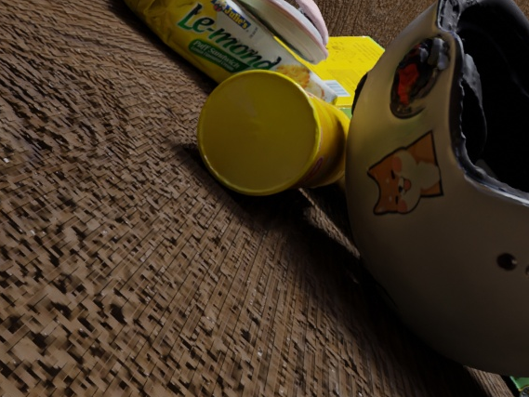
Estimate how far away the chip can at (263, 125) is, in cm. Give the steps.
Edge pixels: (195, 132), (347, 132)
True span across the line of sight ≈ 10.3 cm
Span in pixels = 347 - 195 = 152 px
Focal length ≈ 850 px
Depth = focal length · true span / span in pixels = 850 · 10.3 / 152 = 57.6 cm
